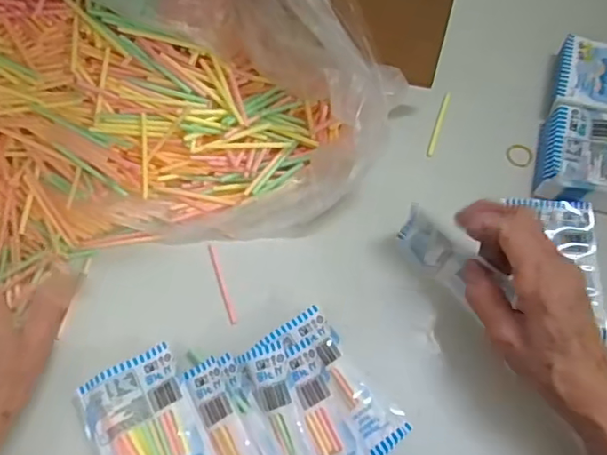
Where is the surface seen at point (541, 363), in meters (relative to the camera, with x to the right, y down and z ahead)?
(0.134, 0.077, 0.312)

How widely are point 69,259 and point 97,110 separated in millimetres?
113

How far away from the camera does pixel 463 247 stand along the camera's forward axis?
382 mm

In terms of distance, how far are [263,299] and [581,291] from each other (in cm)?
22.1

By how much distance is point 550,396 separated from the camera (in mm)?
317

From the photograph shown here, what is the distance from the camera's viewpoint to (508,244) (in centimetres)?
32.0

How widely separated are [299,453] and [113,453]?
0.117 meters

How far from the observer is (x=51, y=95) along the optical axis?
437mm

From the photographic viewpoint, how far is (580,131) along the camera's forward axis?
17.10 inches

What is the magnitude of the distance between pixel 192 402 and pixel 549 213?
0.972ft

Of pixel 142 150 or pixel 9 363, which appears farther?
pixel 142 150

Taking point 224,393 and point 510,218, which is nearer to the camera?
point 510,218

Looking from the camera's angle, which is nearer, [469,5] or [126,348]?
[126,348]

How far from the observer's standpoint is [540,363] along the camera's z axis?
1.023 feet

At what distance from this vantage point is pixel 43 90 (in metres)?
0.435

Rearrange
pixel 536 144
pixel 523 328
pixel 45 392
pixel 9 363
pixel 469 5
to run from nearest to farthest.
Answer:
pixel 523 328 → pixel 9 363 → pixel 45 392 → pixel 536 144 → pixel 469 5

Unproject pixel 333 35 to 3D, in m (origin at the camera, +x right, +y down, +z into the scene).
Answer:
(0.019, -0.121, 0.355)

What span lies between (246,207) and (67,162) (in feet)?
0.454

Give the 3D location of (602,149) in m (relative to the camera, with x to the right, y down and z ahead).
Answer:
(0.230, -0.060, 0.423)

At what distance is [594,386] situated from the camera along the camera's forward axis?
1.003 feet

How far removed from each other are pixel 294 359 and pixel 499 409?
0.153 m

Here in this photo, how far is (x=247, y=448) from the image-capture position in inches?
14.27

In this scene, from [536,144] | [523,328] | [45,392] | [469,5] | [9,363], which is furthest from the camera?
[469,5]
